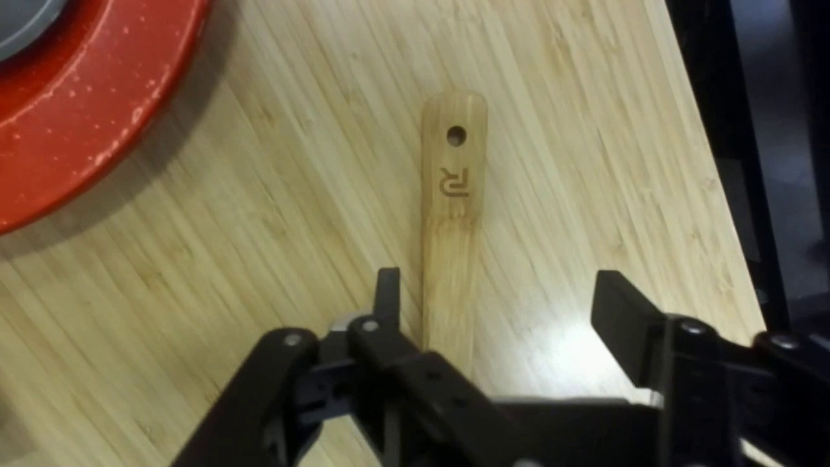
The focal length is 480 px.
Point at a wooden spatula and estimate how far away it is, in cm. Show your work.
Position in the image: (454, 125)
Edge pixels: (422, 234), (480, 234)
Size in the image = 480 - 422 = 58 px
Physical size ≈ 2.4 cm
Depth = focal length · physical size / size in the image = 480 · 2.4 / 58 = 19.9 cm
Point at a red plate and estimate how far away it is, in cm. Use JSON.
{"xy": [87, 83], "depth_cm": 16.2}
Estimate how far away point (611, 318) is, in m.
0.150
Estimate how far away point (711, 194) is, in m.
0.216
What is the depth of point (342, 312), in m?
0.209
